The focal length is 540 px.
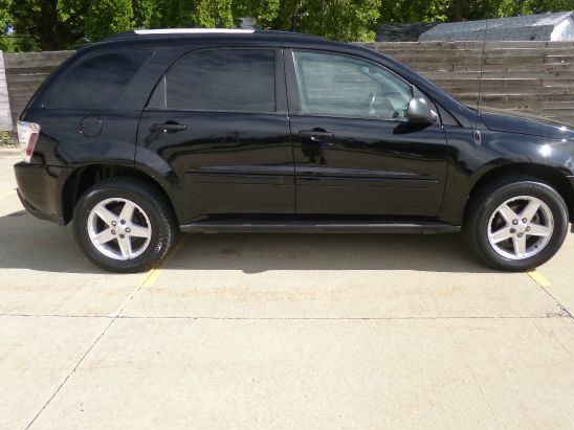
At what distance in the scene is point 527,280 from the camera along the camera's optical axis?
401 centimetres

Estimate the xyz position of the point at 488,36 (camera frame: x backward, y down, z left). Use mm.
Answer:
(-17298, -5891, -6634)

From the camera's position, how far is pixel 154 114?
13.2 ft

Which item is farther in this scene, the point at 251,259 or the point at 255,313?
the point at 251,259

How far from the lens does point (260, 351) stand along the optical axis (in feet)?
10.2

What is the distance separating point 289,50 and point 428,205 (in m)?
1.59

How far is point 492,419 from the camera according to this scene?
250cm

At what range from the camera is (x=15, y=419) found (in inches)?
102

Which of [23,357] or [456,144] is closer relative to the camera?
[23,357]

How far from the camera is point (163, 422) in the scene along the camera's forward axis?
2.54m

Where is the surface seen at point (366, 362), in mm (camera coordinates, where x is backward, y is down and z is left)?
(-2973, 816, -438)

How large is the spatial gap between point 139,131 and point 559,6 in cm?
2434

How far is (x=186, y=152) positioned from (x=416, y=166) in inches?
67.7

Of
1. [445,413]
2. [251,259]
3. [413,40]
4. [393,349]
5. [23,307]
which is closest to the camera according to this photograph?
[445,413]

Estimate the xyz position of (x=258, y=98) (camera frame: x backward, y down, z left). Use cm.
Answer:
(-402, -88, 22)

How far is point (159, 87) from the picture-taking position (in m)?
4.05

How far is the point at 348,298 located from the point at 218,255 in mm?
1355

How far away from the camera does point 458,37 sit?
18218mm

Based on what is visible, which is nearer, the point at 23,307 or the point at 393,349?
the point at 393,349

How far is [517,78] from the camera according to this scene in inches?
401

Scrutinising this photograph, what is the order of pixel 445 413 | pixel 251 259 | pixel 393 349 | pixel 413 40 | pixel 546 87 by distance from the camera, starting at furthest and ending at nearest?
1. pixel 413 40
2. pixel 546 87
3. pixel 251 259
4. pixel 393 349
5. pixel 445 413

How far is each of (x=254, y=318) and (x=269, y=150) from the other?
126 cm

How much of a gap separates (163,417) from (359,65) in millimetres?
2800
